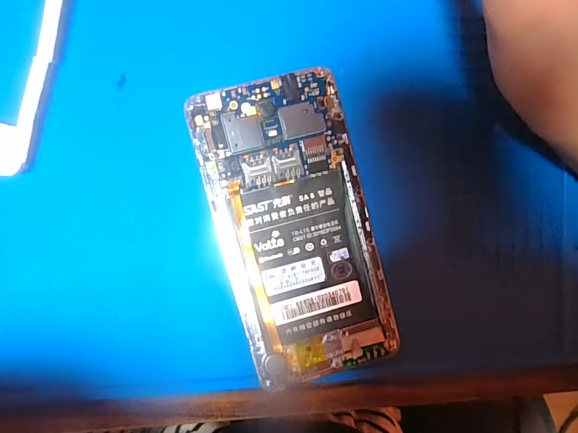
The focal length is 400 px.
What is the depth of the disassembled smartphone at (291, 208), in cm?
18.8
